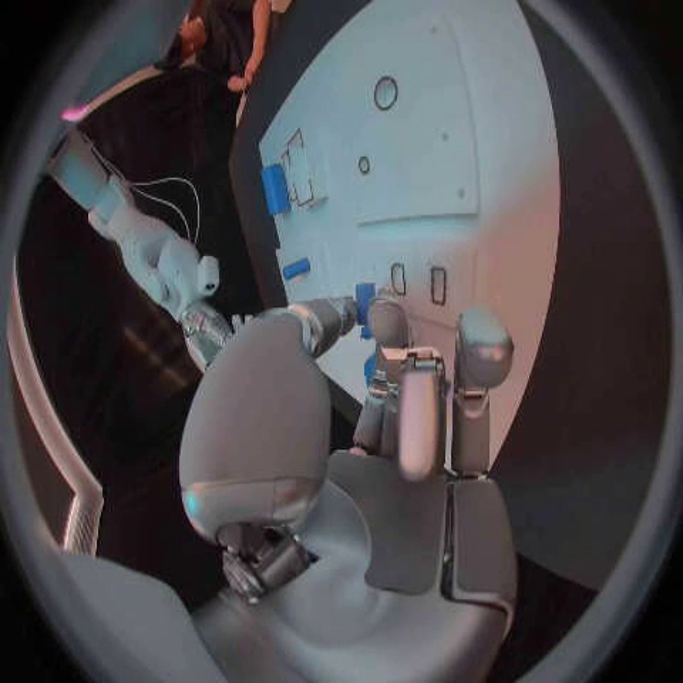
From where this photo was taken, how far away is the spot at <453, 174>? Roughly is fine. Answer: It's roughly 9 cm from the lens.
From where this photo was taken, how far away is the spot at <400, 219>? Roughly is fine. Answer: It's roughly 14 cm from the lens.
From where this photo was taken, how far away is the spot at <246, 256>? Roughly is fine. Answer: It's roughly 59 cm from the lens.
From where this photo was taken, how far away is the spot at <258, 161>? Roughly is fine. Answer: It's roughly 30 cm from the lens.
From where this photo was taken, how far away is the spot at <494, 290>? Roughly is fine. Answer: It's roughly 11 cm from the lens.
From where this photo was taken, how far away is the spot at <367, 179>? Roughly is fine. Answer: It's roughly 14 cm from the lens.
